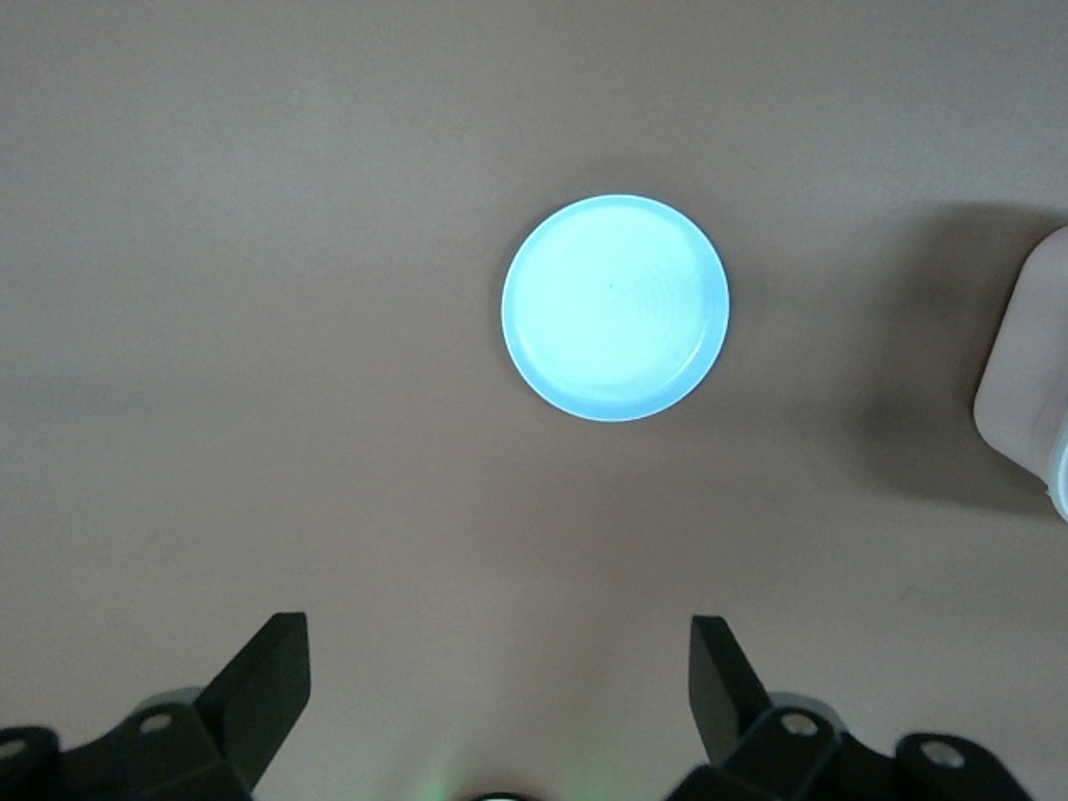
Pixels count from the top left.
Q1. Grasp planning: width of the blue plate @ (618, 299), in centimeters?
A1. 18.4 cm.

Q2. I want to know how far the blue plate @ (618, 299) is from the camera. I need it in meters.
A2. 0.539 m.

